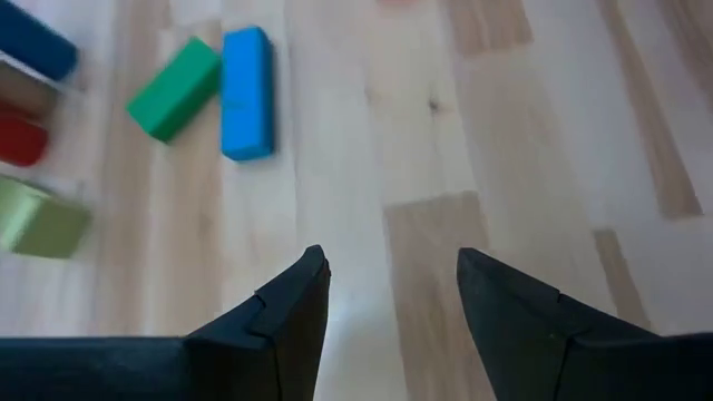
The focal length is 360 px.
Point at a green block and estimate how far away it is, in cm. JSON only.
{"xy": [169, 100], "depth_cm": 20.4}
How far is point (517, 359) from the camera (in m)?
0.073
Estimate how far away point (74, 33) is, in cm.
25.7
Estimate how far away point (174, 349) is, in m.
0.035
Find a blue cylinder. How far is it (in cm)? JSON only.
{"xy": [30, 42], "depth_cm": 22.2}
